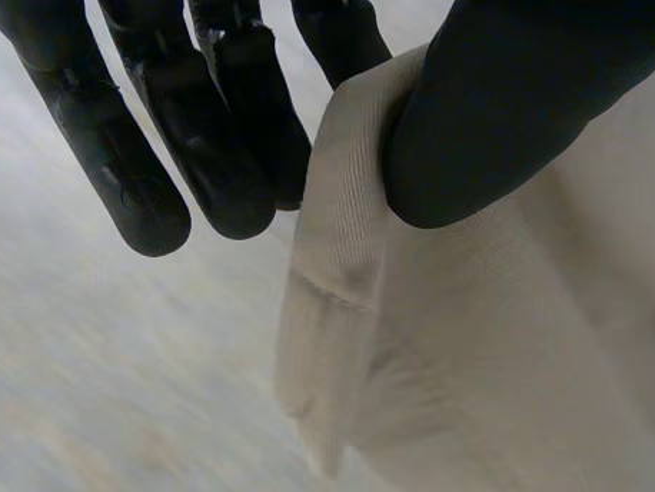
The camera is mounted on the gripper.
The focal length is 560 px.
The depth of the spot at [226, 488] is 529 mm.
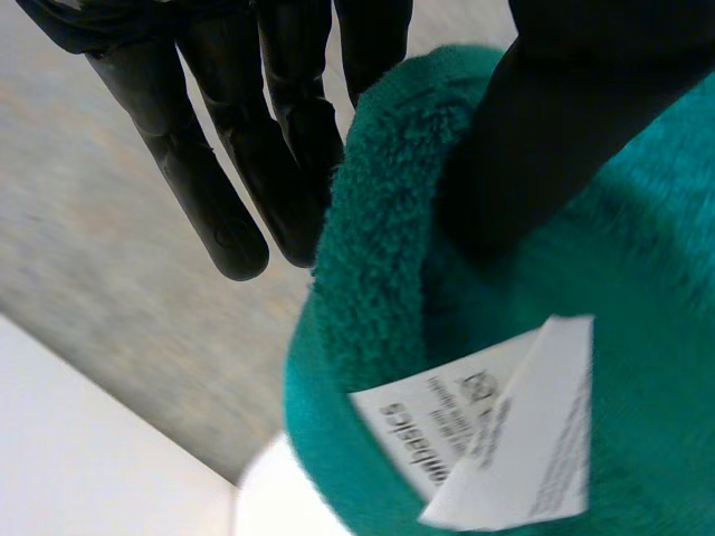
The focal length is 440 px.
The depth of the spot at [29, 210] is 570 mm.
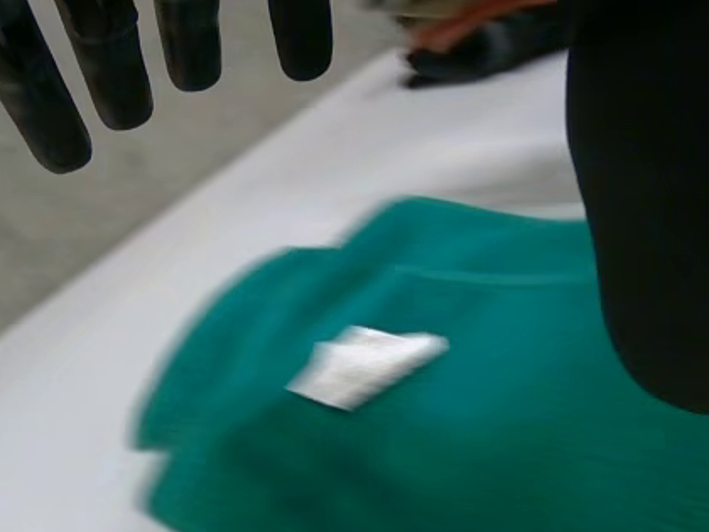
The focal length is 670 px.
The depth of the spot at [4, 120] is 679 mm.
